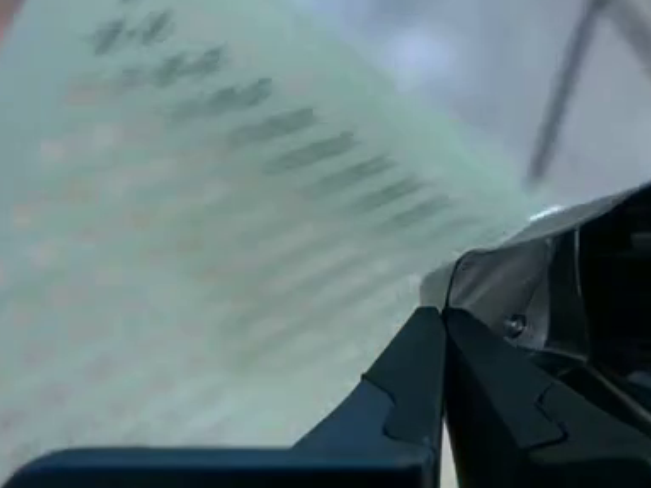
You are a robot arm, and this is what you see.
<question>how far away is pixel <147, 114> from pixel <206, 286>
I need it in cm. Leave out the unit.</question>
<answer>5.0</answer>
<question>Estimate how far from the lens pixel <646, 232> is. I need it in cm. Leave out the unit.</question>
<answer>12.3</answer>
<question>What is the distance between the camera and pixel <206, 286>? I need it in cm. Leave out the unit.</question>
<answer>16.4</answer>
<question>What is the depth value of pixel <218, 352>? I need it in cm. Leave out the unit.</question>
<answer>16.8</answer>
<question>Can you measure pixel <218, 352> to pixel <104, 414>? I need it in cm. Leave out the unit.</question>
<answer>3.3</answer>
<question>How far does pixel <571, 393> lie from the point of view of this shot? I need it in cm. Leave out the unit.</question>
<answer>6.8</answer>
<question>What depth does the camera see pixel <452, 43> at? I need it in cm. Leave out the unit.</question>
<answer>150.7</answer>
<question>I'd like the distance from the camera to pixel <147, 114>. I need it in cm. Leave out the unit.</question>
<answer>15.1</answer>
